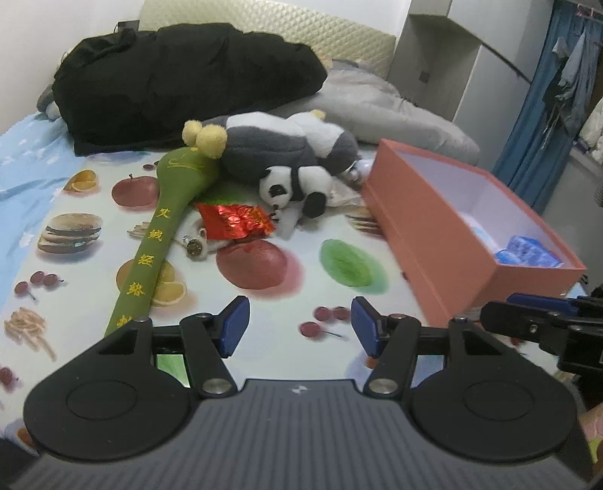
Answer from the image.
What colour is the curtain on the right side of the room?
The curtain is blue.
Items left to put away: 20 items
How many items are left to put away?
There are 20 items left to put away.
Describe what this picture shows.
A gripper's dark fingers reach over a bed or covered surface printed with fruit, where soft toys, a shiny packet and an open box lie in front of a padded headboard.
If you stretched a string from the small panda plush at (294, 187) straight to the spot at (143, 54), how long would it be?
46.1 cm
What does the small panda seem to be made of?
Soft plush fabric
